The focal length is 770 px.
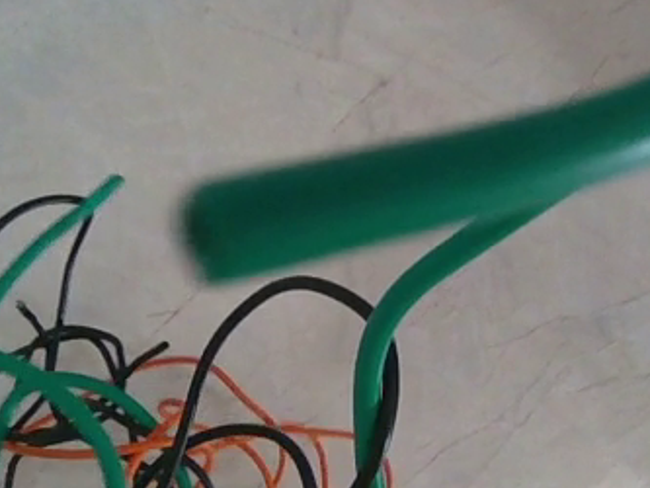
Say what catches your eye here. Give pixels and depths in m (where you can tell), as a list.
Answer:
- table (645,395): 0.243 m
- cables (59,461)

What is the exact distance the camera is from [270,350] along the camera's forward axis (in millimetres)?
222

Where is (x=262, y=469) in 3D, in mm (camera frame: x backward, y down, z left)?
(-214, 63, 17)

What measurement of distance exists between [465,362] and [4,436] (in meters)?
0.129

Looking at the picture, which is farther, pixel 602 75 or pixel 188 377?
pixel 602 75

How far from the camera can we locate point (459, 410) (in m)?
0.230

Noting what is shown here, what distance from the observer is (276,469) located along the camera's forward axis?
216 millimetres

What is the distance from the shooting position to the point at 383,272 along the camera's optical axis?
0.765ft

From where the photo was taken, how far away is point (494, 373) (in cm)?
23.4

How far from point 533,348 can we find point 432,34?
4.20 inches

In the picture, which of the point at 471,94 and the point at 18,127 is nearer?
the point at 18,127

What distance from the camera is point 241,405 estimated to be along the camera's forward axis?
21.8 cm

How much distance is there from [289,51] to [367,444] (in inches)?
7.02

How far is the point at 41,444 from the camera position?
199 millimetres

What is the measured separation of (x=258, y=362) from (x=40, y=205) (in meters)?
0.074

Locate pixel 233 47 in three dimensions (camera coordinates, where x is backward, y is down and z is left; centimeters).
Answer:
(-23.6, -5.9, 2.7)

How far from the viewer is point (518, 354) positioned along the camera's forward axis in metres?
0.237

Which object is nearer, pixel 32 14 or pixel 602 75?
pixel 32 14
